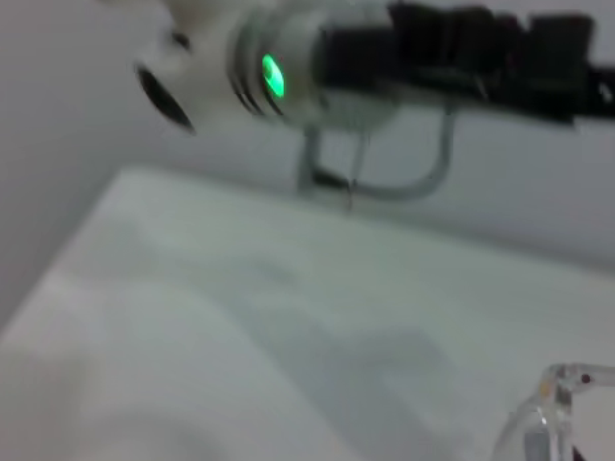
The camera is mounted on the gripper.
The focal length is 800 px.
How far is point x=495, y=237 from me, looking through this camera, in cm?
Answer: 79.8 centimeters
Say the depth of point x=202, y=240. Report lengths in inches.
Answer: 25.2 inches
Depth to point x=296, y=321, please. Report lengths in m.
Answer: 0.554 meters
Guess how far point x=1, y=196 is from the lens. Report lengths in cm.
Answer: 79.3 centimeters
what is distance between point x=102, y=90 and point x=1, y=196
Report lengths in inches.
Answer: 5.9 inches
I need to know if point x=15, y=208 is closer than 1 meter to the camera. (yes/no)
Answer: Yes
